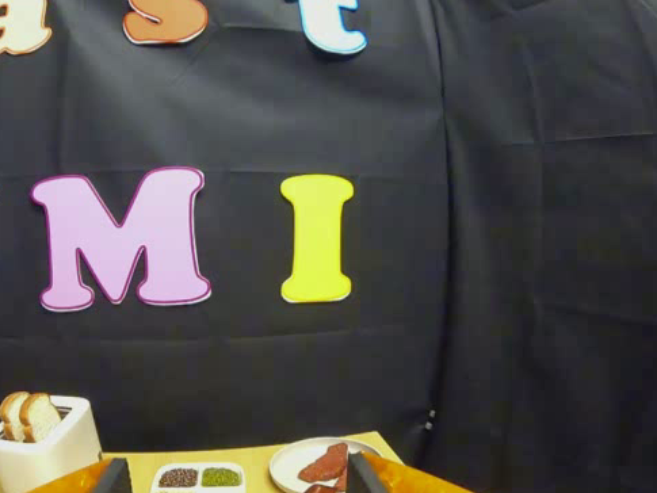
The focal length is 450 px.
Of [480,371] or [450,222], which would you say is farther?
[450,222]

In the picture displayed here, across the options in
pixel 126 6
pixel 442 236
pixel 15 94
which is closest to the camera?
pixel 15 94

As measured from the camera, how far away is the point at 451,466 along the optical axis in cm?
96.1

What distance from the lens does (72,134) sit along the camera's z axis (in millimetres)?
750

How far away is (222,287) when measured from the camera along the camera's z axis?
0.871 meters

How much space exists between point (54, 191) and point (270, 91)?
1.756 ft

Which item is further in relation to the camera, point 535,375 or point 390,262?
point 390,262

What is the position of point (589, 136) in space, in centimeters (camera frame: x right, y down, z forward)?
(54.9, -25.6, 74.1)

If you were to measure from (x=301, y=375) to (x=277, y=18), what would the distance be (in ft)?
3.219

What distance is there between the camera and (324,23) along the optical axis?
1.013 m

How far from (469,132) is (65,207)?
3.164 feet

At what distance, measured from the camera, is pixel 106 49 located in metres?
0.774

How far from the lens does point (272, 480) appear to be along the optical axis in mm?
622

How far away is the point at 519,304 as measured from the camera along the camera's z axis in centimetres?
88.8

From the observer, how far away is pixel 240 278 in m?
0.886

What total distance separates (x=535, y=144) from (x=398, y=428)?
0.846 m

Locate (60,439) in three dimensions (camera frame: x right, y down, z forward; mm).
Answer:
(-381, 325, 488)

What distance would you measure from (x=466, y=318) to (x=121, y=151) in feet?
2.946

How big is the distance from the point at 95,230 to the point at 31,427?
45.7 centimetres

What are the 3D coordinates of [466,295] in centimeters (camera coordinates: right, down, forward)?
(34.7, 13.1, 103.3)

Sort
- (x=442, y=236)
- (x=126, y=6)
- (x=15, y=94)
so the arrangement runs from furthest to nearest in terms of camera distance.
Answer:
(x=442, y=236)
(x=126, y=6)
(x=15, y=94)

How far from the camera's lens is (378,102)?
41.00 inches
